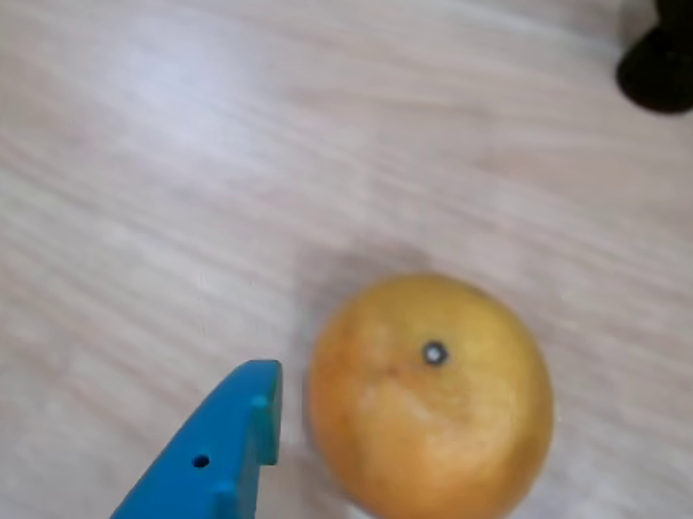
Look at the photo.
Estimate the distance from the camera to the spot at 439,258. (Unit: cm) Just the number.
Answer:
25.1
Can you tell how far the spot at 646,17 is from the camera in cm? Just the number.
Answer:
31.4
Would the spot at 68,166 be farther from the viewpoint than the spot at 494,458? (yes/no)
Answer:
yes
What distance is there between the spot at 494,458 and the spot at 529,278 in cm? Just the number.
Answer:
11.4
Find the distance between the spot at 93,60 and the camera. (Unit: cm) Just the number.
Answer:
28.0
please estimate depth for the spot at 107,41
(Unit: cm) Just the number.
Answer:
28.6
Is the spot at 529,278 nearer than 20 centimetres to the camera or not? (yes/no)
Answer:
no
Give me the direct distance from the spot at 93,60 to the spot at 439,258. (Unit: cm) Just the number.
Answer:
20.4
